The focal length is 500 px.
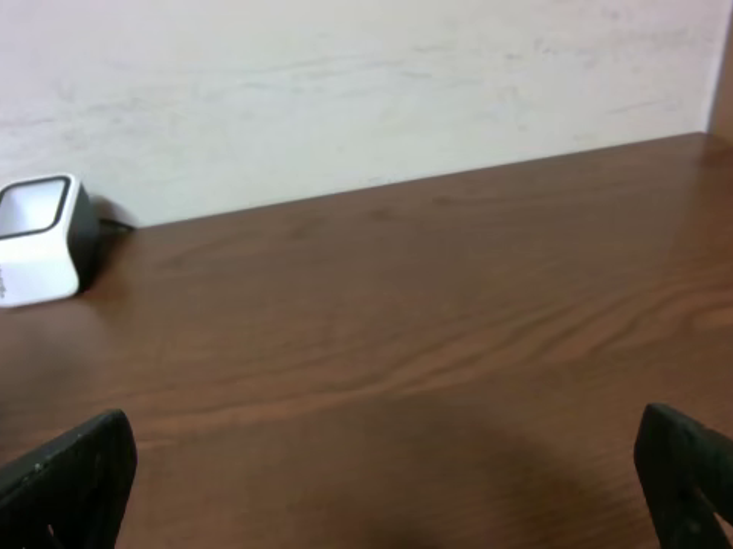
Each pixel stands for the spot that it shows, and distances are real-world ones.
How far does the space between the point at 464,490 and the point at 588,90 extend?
1.626ft

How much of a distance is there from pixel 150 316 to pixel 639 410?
379 millimetres

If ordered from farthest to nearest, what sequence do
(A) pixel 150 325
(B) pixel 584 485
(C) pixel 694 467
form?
1. (A) pixel 150 325
2. (B) pixel 584 485
3. (C) pixel 694 467

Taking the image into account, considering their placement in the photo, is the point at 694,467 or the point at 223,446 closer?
the point at 694,467

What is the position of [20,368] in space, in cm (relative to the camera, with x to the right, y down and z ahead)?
(-27.4, 7.4, 39.6)

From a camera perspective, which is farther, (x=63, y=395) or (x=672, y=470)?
(x=63, y=395)

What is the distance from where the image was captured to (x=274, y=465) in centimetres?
28.7

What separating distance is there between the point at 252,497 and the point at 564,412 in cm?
18.5

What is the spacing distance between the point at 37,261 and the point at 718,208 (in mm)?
628

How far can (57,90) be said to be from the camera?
49.6 cm

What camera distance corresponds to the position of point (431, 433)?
0.953ft

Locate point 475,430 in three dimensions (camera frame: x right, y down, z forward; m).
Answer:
(0.064, 0.092, 0.288)

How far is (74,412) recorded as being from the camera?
0.347 m

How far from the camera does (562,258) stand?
0.422m

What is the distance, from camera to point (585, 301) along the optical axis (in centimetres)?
37.1

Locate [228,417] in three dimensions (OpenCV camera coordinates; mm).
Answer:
(-89, 93, 324)

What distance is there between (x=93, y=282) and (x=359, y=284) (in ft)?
0.887

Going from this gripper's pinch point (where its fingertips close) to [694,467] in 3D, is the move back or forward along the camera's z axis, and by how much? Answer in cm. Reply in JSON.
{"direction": "back", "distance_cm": 1.9}

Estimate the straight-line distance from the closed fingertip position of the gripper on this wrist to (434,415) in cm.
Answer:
21.7

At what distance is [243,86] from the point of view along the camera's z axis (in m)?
0.516

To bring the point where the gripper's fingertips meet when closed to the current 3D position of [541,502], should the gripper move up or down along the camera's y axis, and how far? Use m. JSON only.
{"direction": "down", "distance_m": 0.081}

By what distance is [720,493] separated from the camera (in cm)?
7.1

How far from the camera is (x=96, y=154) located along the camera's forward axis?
534 mm

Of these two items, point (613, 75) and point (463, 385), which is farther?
point (613, 75)

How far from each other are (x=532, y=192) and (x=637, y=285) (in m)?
0.184

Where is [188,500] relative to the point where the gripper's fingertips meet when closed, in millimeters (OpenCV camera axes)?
(-101, 91, 181)

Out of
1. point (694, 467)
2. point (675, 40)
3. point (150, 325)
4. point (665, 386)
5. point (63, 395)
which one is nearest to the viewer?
point (694, 467)
